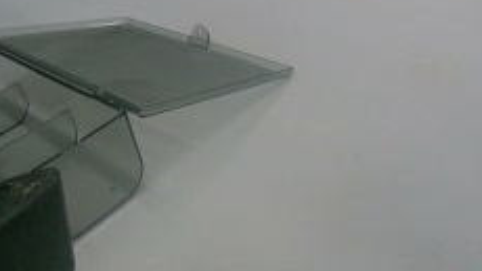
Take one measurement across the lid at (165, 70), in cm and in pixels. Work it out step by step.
Real size ≈ 16.2 cm
Edges: (1, 51), (263, 82)
Apparent size = √((263 - 1)² + (82 - 51)²) = 264 px
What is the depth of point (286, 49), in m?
0.33
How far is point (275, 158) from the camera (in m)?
0.24
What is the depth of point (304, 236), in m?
0.20
